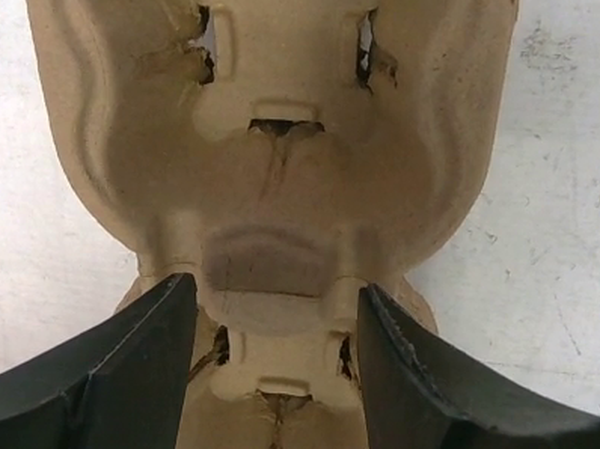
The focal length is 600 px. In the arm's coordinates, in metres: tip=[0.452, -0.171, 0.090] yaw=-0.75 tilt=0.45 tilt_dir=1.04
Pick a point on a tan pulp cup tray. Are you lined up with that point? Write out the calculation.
Tan pulp cup tray: at (272, 35)
Going straight down, the gripper lands at: (274, 291)
Gap right in the picture: about -0.005 m
Gap up in the picture: about 0.057 m
Picture right, in the arm's axes = (cos(yaw), sin(yaw)) = (cos(-0.75), sin(-0.75)) = (0.732, -0.682)
Picture up, in the arm's axes = (-sin(yaw), cos(yaw)) = (0.682, 0.732)
Move = gap right * picture right + gap up * picture up = -0.005 * (0.732, -0.682) + 0.057 * (0.682, 0.732) = (0.035, 0.045) m
Goal = tip + move = (0.452, -0.171) + (0.035, 0.045) = (0.487, -0.126) m
Length of the move = sqrt(0.035^2 + 0.045^2) = 0.057 m
Lined up (within 0.02 m)? 0.057 >= 0.02, so no
